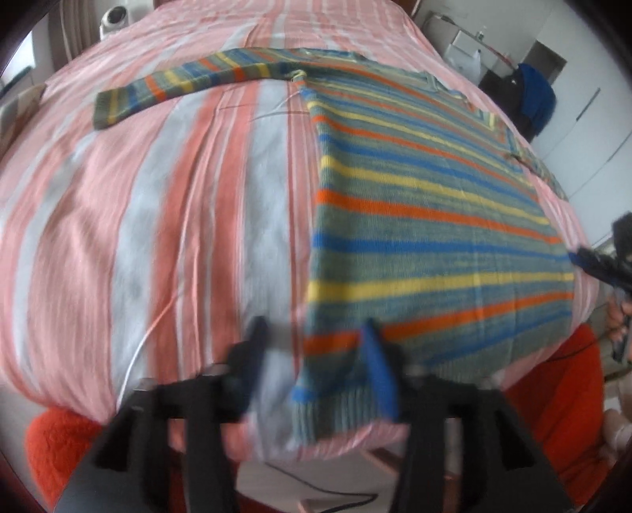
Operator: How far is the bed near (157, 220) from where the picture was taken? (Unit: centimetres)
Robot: 12
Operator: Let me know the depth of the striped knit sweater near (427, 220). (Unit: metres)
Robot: 0.16
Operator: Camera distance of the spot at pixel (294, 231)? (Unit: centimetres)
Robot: 14
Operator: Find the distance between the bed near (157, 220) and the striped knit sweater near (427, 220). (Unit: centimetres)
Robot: 18
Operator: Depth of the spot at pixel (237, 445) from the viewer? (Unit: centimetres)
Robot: 9
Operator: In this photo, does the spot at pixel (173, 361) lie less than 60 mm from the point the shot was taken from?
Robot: no
